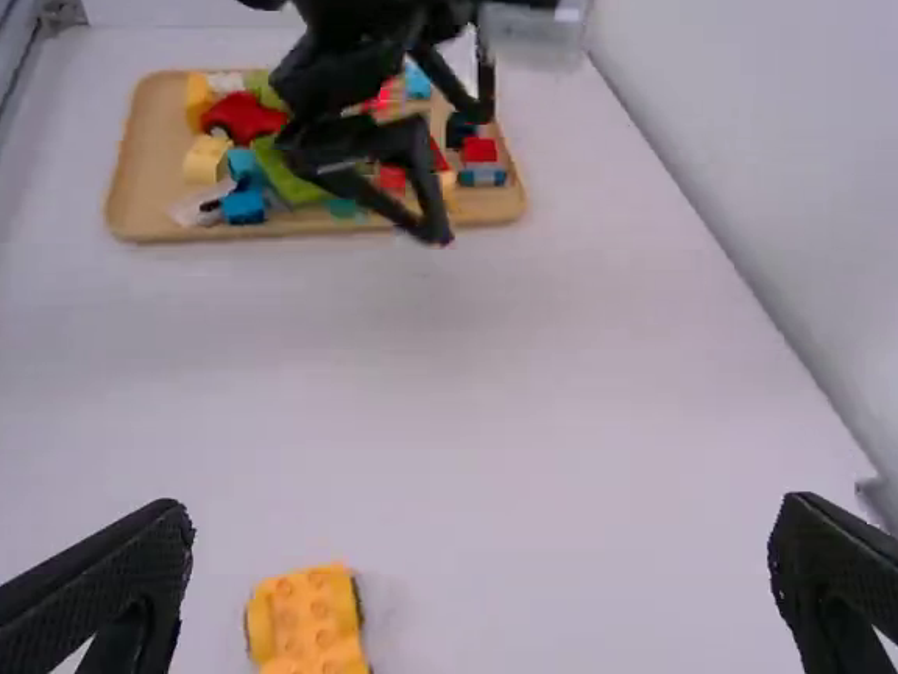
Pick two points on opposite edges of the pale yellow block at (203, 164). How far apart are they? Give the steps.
True span ~ 4.7 cm
Edge pixels: (197, 183), (212, 137)
Span in the image = sqrt((212 - 197)**2 + (183 - 137)**2) = 48 px
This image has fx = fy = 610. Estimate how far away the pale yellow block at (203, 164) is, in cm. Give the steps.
Depth = focal length * true span / span in the image = 610 * 4.7 / 48 = 59.7 cm
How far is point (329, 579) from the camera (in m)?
0.339
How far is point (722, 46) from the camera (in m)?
0.613
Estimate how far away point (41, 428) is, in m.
0.399
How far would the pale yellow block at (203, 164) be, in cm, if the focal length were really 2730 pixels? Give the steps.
Depth = focal length * true span / span in the image = 2730 * 4.7 / 48 = 267.3 cm
